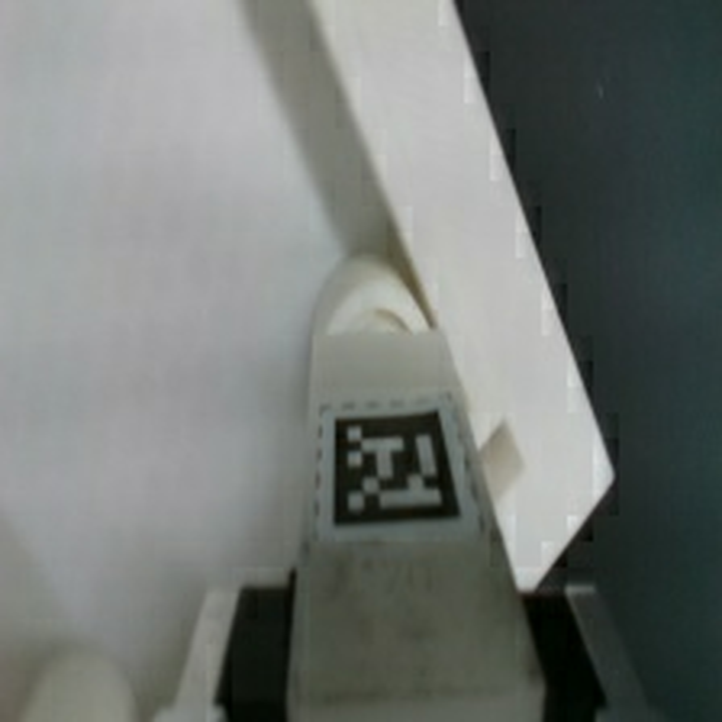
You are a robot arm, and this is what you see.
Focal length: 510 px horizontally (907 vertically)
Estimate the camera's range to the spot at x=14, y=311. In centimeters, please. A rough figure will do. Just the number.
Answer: 15
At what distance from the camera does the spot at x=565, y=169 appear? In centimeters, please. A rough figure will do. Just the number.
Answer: 16
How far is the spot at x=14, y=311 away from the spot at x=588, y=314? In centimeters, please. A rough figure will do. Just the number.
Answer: 17
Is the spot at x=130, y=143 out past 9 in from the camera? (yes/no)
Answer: no
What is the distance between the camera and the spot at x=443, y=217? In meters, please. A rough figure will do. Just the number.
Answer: 0.13
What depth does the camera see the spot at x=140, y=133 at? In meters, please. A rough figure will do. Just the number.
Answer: 0.14
